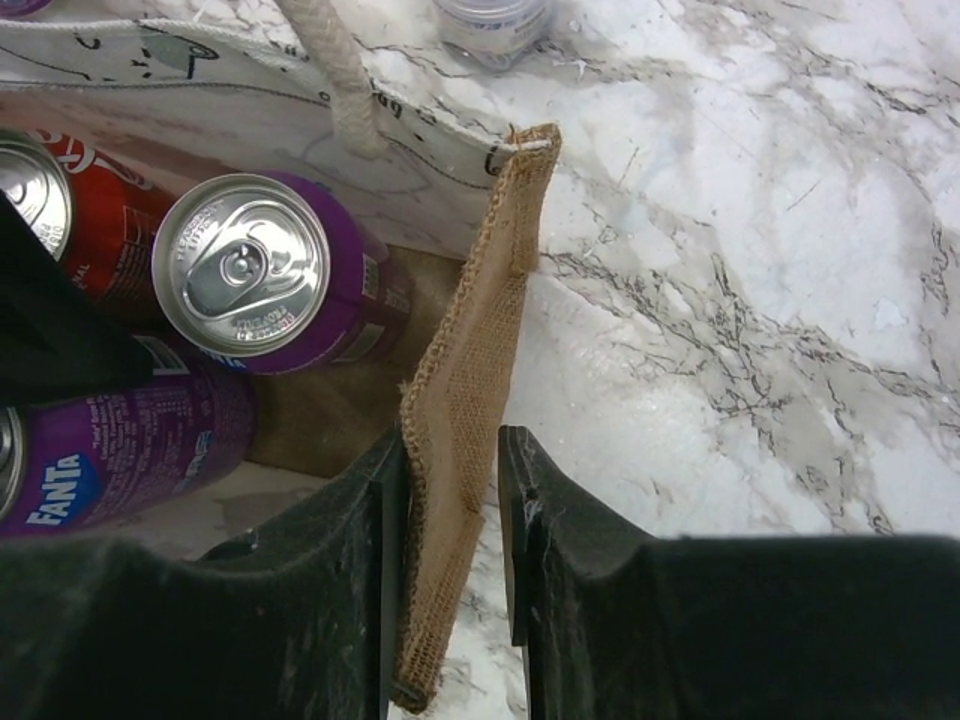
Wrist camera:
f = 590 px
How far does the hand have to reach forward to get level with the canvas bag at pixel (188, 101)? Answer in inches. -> Around 3.4 in forward.
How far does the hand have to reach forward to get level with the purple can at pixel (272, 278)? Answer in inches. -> Around 1.9 in forward.
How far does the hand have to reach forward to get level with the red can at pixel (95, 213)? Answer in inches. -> Around 2.8 in forward.
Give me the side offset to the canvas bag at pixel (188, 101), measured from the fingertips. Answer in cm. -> About 7.7 cm left, I think.
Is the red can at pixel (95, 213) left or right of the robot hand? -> Left, as far as I can tell.
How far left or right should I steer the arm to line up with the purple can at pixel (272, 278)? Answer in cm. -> Approximately 5.4 cm left.
